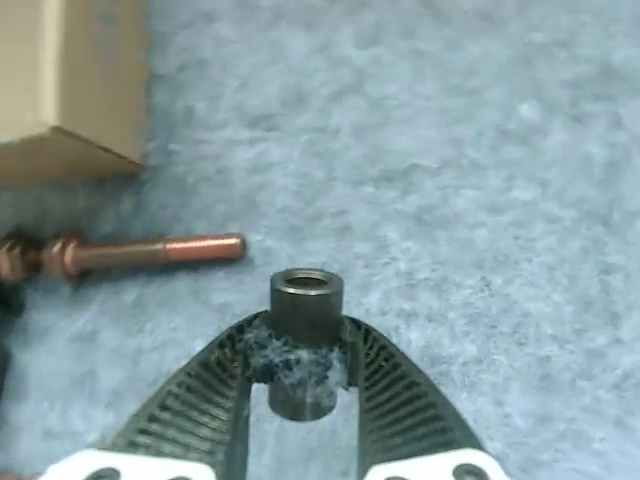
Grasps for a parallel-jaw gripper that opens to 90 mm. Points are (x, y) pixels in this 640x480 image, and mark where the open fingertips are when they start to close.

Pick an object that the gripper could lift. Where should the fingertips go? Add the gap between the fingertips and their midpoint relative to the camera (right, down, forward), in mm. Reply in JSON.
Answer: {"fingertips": [[114, 291], [115, 220]], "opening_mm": 27, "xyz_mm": [-83, 6, 174]}

